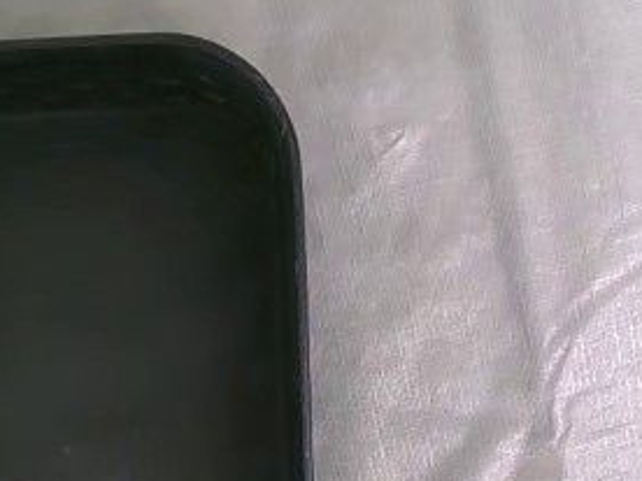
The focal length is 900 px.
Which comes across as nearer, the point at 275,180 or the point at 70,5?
the point at 275,180

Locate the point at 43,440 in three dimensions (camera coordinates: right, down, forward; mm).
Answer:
(-79, 57, 247)

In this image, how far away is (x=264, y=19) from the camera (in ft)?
0.793

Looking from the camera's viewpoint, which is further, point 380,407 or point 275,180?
point 380,407

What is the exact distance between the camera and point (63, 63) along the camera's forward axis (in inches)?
7.59

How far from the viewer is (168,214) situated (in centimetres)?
24.4

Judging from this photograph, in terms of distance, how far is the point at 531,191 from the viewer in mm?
244

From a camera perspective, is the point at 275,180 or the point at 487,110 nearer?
the point at 275,180

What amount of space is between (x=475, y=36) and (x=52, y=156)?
0.115 metres

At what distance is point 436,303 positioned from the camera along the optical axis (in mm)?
246

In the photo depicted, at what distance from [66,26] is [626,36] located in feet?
0.473

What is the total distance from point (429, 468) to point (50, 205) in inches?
4.99

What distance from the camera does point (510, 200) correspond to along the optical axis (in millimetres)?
245

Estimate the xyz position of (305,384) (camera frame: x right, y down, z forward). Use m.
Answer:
(-0.003, 0.032, 0.196)

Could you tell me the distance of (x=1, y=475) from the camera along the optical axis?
24.7cm

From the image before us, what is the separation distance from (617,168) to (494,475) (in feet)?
0.291

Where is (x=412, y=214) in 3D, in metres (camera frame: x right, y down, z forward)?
(0.024, -0.006, 0.245)

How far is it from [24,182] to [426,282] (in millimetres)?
111

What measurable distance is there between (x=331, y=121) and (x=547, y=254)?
6.7 cm

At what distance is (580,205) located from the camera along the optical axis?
24.5 cm

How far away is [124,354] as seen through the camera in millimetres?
246
